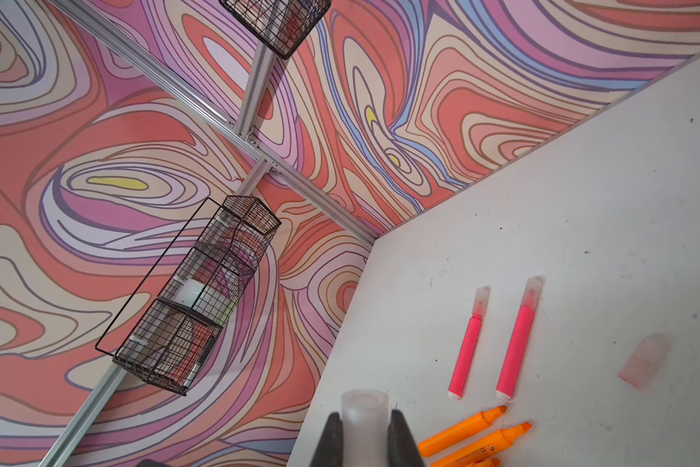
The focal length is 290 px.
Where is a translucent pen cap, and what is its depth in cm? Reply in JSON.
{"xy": [536, 282], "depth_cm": 34.0}
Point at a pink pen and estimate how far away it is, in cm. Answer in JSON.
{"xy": [481, 298], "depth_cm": 39.9}
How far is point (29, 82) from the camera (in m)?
0.593
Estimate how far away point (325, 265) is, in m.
0.839
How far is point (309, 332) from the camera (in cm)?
77.3
